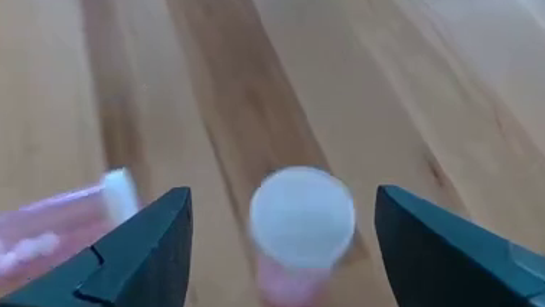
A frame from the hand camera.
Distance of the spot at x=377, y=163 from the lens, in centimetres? 19.5
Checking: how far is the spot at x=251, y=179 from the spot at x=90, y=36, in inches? 4.4
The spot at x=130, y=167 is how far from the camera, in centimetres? 18.8
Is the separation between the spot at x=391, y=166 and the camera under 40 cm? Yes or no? yes
